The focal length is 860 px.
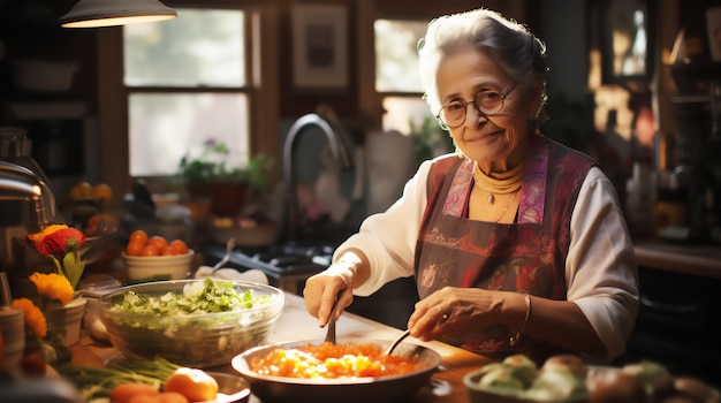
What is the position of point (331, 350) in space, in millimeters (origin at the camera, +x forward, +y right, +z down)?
(1618, -55, 280)

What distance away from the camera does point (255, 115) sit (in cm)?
515

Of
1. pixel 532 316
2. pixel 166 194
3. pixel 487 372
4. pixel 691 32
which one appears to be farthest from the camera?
pixel 166 194

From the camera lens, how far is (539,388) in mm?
1163

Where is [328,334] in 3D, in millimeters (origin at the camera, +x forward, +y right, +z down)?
(1841, -68, 285)

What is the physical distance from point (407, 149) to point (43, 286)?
10.0 feet

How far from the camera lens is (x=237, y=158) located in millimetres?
5145

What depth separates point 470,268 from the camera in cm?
219

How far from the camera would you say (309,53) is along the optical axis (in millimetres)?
5117

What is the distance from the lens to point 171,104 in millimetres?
5012

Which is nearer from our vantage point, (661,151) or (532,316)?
(532,316)

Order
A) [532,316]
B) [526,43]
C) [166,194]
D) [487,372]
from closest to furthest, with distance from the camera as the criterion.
[487,372]
[532,316]
[526,43]
[166,194]

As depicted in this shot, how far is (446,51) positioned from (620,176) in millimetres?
2677

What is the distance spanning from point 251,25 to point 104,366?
3.64 m

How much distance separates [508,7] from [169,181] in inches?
94.3

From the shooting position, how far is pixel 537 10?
17.9ft

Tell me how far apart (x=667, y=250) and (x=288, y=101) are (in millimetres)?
2389

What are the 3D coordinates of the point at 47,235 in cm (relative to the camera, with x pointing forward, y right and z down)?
(201, -73, 8)

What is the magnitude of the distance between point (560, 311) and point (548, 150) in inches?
19.5

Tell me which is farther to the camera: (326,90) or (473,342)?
(326,90)

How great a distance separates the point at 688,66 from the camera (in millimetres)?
4109

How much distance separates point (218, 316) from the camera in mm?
1748

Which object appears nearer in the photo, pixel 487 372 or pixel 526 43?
pixel 487 372
